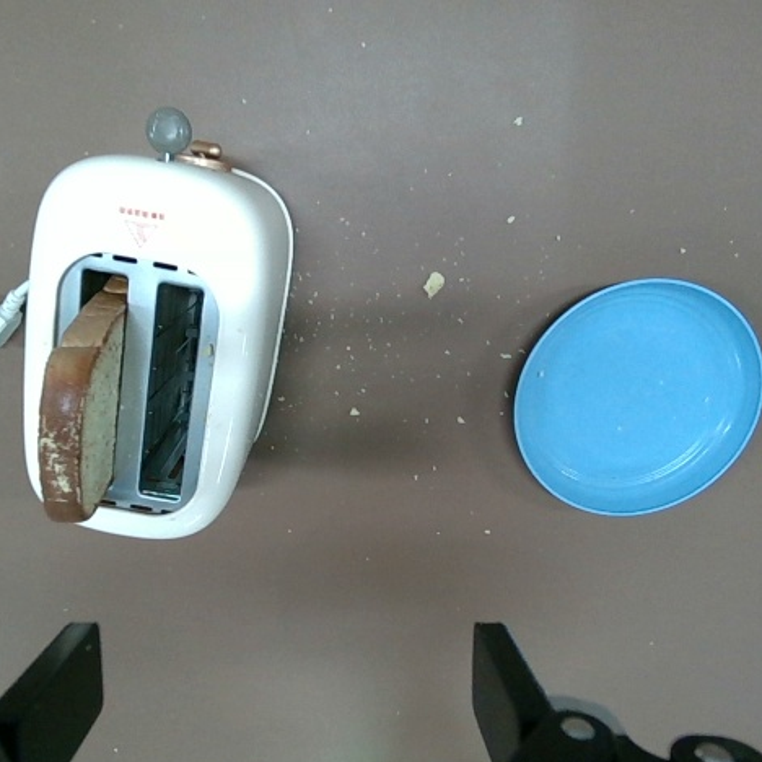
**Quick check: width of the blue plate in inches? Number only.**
7.9

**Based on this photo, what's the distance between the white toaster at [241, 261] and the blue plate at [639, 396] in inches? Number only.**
14.2

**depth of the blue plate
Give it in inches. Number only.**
20.4

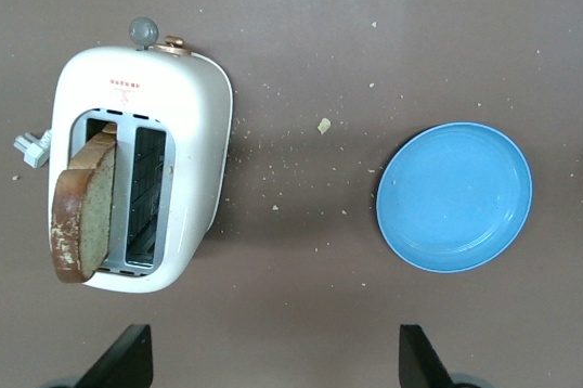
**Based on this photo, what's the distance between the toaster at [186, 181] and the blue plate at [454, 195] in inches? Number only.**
13.7

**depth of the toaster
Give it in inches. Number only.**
14.3

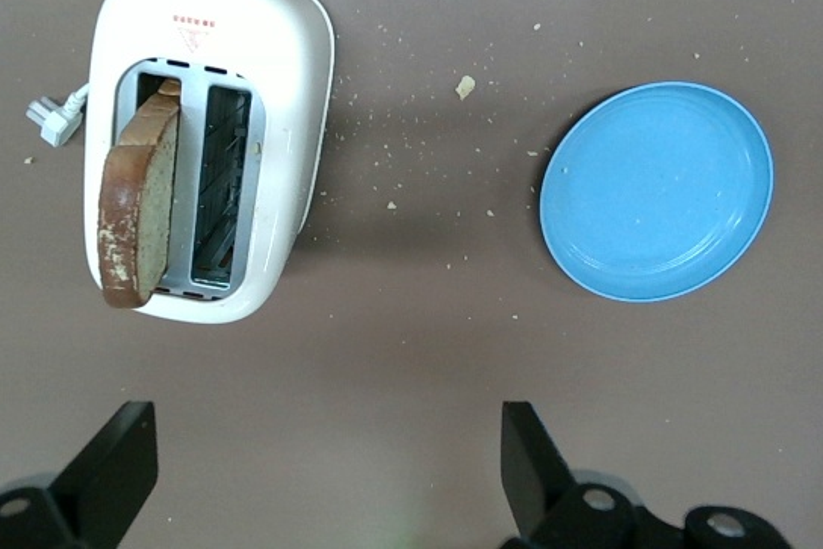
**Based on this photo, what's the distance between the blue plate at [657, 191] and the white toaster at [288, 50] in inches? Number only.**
14.3

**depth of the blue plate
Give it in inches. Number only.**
20.4

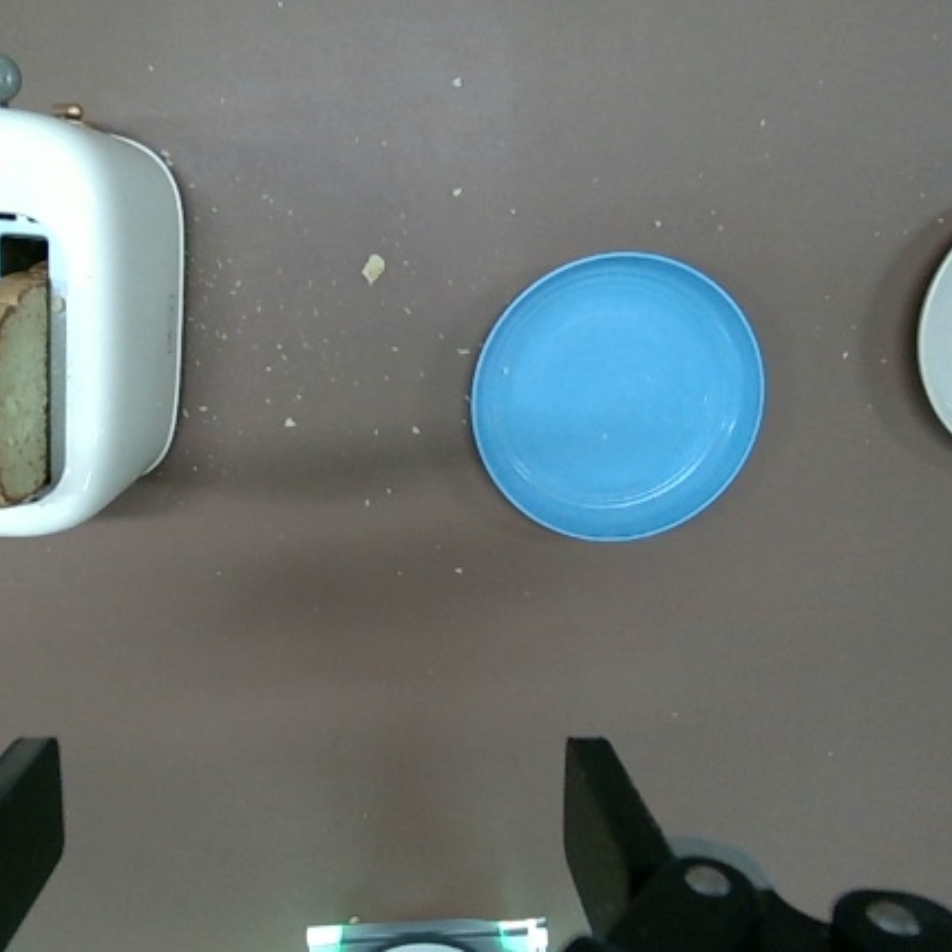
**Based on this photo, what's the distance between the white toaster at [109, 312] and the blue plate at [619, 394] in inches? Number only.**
13.7

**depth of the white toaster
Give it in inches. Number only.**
16.9

